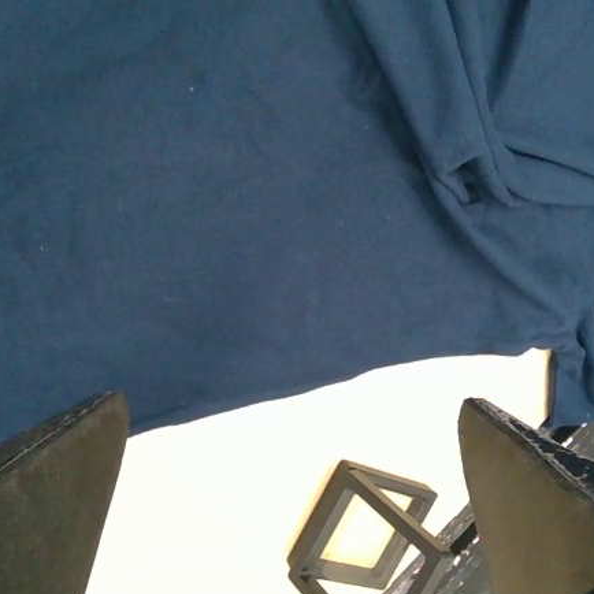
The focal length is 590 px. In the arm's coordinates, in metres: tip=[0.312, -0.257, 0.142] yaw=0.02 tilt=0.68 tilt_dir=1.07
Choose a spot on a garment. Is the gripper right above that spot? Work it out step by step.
Garment: pixel (195, 193)
Spot straight below the gripper: (196, 294)
Offset right in the image ~ 0.001 m
Offset up in the image ~ 0.044 m
Image right, in the arm's axes = (cos(yaw), sin(yaw)) = (cos(0.02), sin(0.02)) = (1.000, 0.020)
Image up, in the arm's axes = (-sin(yaw), cos(yaw)) = (-0.020, 1.000)
Move = offset right * image right + offset up * image up = 0.001 * (1.000, 0.020) + 0.044 * (-0.020, 1.000) = (0.000, 0.044) m
Target = tip + move = (0.312, -0.257) + (0.000, 0.044) = (0.312, -0.213) m
Distance to move = sqrt(0.000**2 + 0.044**2) = 0.044 m
Lined up (within 0.02 m)? 0.044 >= 0.02, so no
